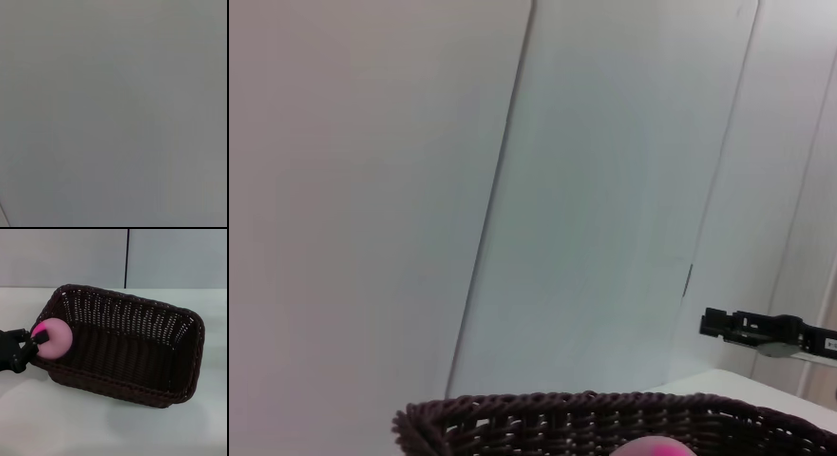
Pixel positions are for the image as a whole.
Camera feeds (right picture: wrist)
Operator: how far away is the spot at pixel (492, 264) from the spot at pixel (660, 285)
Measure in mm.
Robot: 311 millimeters
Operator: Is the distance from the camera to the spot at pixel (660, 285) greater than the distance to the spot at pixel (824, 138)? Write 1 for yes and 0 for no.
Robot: 0
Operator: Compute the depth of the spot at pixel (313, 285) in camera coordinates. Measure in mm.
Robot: 365 millimeters
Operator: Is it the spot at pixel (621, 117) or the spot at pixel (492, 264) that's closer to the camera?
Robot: the spot at pixel (492, 264)
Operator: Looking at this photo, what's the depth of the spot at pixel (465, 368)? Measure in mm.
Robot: 489 millimeters
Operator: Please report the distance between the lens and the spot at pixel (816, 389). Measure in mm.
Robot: 1167 millimeters
